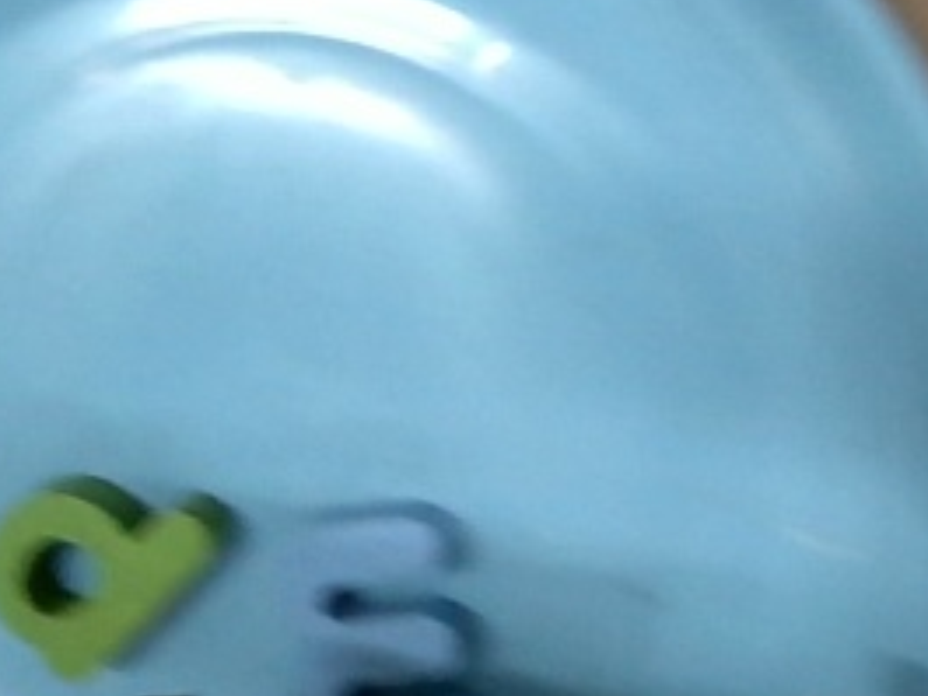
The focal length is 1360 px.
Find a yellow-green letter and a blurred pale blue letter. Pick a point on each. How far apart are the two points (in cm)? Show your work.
Yellow-green letter: at (96, 571), depth ~ 19.0 cm
Blurred pale blue letter: at (390, 648), depth ~ 18.0 cm
Offset in the image plane ~ 4.3 cm
Depth offset = 19.0 - 18.0 = 1.0 cm
Straight-line distance = sqrt(offset in the image plane**2 + depth offset**2) = sqrt(4.3**2 + 1.0**2) = 4.4 cm
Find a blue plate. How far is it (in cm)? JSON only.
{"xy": [327, 71], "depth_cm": 17.9}
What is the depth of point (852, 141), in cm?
15.8
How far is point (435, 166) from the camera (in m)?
0.179
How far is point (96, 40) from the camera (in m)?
0.181
